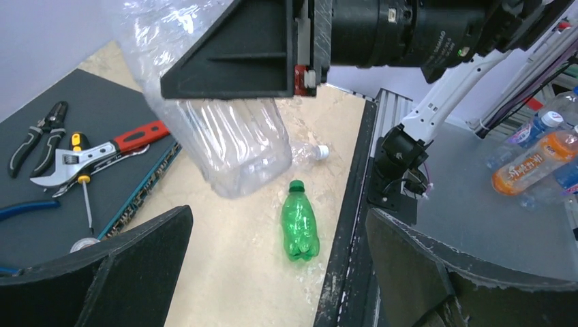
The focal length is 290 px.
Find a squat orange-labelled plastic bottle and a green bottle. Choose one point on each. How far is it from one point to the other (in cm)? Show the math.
Squat orange-labelled plastic bottle: pixel (553, 152), depth ~ 58.7 cm
Green bottle: pixel (298, 217), depth ~ 53.7 cm
Difference across the image ~ 53.0 cm
Depth difference = 58.7 - 53.7 = 5.0 cm
Distance = sqrt(difference across the image**2 + depth difference**2) = sqrt(53.0**2 + 5.0**2) = 53.2 cm
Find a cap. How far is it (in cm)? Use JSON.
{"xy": [553, 119], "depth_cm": 62.0}
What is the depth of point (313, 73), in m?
0.176
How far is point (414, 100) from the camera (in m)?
0.868
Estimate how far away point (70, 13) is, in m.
0.635
